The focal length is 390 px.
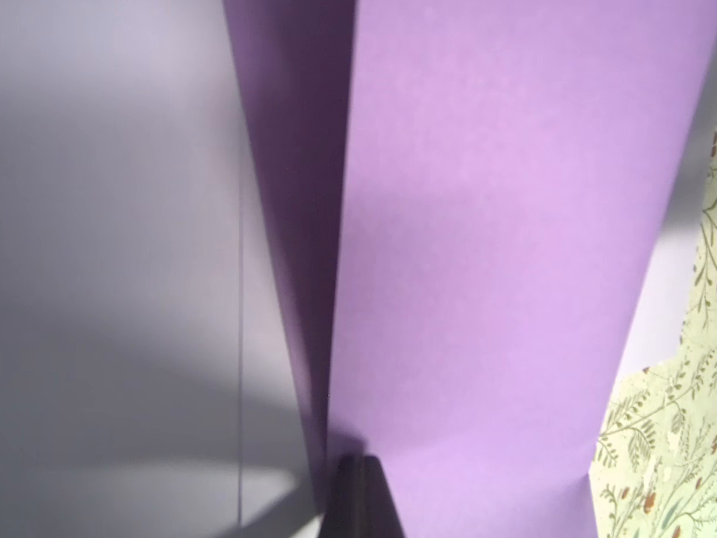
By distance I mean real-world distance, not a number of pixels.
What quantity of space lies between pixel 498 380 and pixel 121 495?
3.29 inches

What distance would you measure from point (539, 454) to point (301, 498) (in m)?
0.07

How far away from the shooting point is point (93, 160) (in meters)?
0.06

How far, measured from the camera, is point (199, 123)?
0.07 m

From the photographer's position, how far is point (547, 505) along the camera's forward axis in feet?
0.41

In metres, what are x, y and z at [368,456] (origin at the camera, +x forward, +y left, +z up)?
(0.093, -0.002, -0.041)

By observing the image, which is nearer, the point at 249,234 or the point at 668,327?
the point at 249,234

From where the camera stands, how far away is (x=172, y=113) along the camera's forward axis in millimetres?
65

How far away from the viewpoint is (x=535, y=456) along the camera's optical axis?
0.12 metres

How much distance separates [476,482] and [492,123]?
0.09 meters

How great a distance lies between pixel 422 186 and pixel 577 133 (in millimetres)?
35

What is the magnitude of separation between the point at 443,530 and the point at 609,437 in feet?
0.36

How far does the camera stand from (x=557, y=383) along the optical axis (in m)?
0.11

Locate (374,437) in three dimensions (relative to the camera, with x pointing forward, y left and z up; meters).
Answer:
(0.090, -0.004, -0.035)

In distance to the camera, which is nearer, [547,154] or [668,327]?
[547,154]

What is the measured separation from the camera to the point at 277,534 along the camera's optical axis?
0.09m

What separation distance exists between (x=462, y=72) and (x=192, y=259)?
56 mm

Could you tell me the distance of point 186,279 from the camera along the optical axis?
0.07 metres

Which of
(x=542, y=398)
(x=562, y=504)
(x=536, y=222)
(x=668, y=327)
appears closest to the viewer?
(x=536, y=222)

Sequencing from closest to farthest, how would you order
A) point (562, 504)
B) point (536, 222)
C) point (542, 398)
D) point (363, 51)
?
point (363, 51)
point (536, 222)
point (542, 398)
point (562, 504)

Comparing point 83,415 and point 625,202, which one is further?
point 625,202

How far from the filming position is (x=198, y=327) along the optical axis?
7.5cm

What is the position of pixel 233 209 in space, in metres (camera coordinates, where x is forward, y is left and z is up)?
(0.073, 0.024, 0.011)
